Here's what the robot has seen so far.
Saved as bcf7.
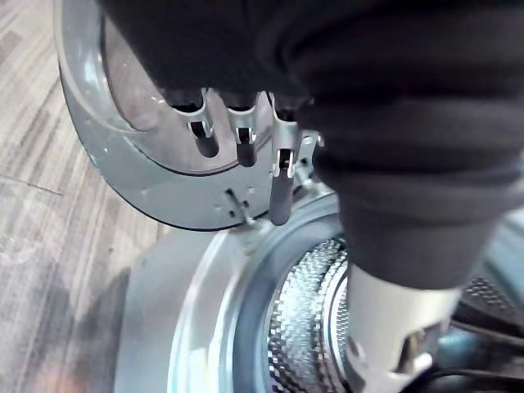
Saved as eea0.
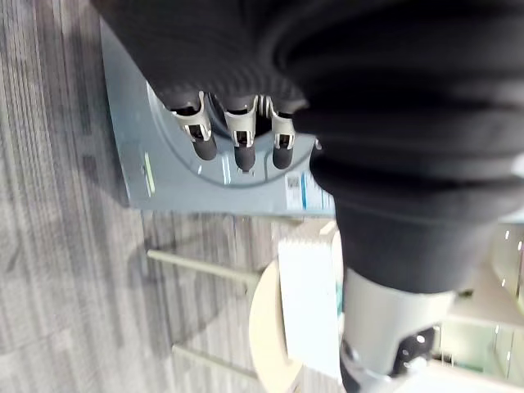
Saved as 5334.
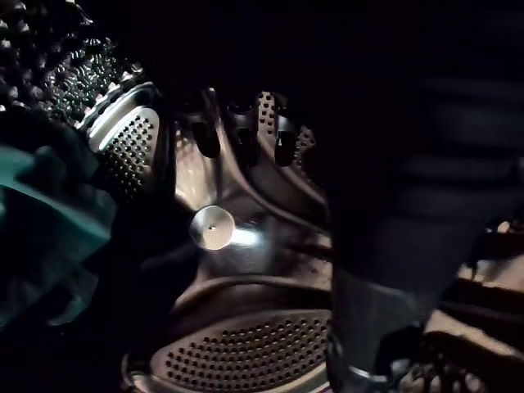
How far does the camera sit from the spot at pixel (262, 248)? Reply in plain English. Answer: About 38.9 cm.
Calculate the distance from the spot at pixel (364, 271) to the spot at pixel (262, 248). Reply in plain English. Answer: Roughly 31.0 cm in a straight line.
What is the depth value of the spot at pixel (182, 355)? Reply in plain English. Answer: I'd estimate 38.5 cm.
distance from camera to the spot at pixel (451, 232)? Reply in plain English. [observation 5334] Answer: It's 7.3 cm away.
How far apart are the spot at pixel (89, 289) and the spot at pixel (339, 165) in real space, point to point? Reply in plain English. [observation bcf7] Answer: Somewhere around 57.9 cm.
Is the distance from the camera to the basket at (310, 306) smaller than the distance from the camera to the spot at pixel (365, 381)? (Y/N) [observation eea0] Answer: N
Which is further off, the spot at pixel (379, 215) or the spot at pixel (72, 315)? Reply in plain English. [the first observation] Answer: The spot at pixel (72, 315) is further away.
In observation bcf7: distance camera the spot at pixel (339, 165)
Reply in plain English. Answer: Estimated at 6.3 cm.
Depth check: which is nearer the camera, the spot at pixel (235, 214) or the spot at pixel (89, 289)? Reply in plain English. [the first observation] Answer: Pretty sure it's the spot at pixel (235, 214).
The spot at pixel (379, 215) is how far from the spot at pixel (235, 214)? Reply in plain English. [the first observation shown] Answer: Best guess: 25.8 cm.
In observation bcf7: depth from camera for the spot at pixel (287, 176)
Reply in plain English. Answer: Depth: 18.7 cm.
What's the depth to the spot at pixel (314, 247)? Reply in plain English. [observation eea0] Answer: 53.1 cm or so.
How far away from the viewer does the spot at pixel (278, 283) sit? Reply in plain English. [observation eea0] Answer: Somewhere near 60.0 cm.
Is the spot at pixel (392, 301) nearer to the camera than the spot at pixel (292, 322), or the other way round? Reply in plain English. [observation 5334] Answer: I'd say the spot at pixel (392, 301).
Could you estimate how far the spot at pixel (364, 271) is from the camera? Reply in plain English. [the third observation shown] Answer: Around 8.6 cm.
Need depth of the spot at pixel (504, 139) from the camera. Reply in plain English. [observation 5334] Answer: Approximately 6.1 cm.
